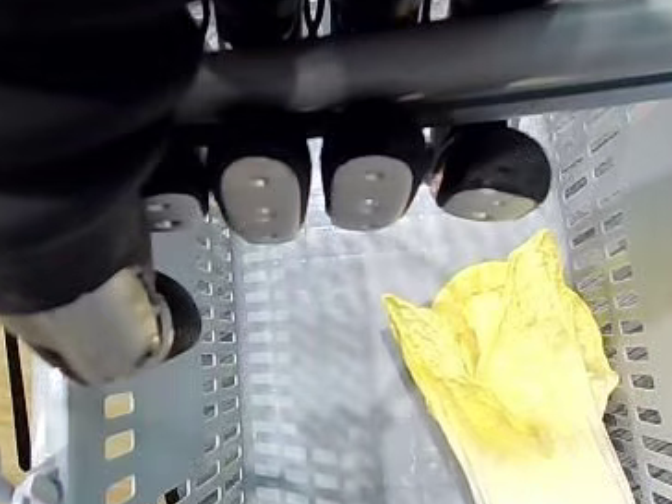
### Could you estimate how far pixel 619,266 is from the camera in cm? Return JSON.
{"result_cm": 28.2}

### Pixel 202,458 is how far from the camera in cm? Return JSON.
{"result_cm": 26.3}

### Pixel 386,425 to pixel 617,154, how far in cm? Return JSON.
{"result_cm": 18.2}

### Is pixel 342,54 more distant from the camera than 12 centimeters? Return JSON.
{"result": false}

